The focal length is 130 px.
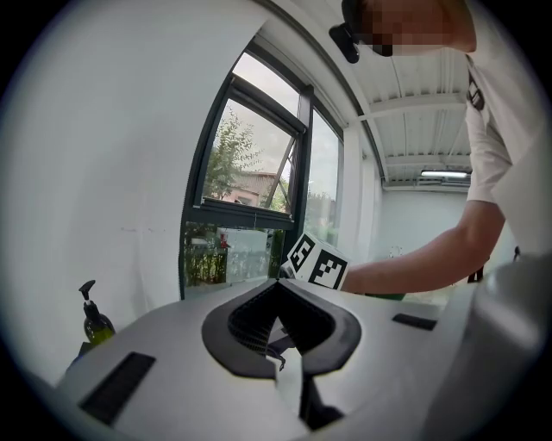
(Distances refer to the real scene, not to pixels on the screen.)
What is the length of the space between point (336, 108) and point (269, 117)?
1.086 m

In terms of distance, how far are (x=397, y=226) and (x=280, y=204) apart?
4.041m

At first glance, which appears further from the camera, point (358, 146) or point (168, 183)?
point (358, 146)

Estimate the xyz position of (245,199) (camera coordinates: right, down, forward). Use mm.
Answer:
(-201, -113, 797)

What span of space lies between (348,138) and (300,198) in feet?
4.369

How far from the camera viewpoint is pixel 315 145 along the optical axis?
137.4 centimetres

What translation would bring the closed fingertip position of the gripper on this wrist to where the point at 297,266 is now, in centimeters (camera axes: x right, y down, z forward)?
(2.2, 1.8, 7.1)

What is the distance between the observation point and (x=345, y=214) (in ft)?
4.793

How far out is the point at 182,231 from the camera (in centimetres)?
46.8

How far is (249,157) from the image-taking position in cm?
78.8

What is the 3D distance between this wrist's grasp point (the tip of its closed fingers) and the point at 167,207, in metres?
0.333

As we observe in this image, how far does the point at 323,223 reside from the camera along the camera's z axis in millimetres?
1654

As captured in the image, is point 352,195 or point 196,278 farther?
point 352,195

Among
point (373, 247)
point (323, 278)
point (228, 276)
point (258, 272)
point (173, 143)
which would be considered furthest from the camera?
point (373, 247)

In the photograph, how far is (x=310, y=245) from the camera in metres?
0.180

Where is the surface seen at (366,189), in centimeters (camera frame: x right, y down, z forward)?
(165.8, -53.2, 213.0)

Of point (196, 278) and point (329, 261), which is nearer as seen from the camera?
point (329, 261)

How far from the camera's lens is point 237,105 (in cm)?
67.6

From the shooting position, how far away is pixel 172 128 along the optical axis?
0.250m

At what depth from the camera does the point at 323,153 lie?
4.940ft

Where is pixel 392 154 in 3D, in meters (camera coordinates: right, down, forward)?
(2.673, -1.471, 2.270)

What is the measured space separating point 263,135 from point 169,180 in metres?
0.774

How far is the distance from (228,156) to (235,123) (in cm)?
23.2

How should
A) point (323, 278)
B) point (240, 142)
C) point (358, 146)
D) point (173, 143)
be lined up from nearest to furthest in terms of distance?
1. point (323, 278)
2. point (173, 143)
3. point (240, 142)
4. point (358, 146)

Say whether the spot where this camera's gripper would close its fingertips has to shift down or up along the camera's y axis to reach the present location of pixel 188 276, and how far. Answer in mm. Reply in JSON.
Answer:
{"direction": "down", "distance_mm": 333}

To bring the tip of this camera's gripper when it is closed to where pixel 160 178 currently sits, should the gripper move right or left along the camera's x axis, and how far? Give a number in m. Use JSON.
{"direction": "left", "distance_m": 0.296}

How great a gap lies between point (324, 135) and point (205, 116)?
1.675m
